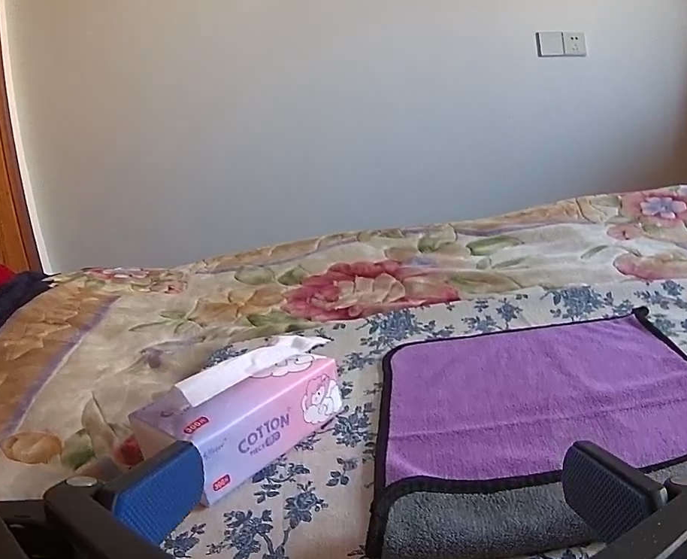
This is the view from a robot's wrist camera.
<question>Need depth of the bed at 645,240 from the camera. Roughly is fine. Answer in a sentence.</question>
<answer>The distance from the camera to the bed at 645,240 is 87 centimetres.</answer>
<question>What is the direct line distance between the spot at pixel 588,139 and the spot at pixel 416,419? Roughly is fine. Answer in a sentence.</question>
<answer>The 3D distance between the spot at pixel 588,139 and the spot at pixel 416,419 comes to 160 centimetres.</answer>
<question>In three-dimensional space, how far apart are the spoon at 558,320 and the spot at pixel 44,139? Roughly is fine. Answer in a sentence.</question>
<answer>I can't see the spoon here.</answer>
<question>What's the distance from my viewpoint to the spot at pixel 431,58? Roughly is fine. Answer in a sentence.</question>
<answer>From the lens, the spot at pixel 431,58 is about 166 centimetres away.</answer>
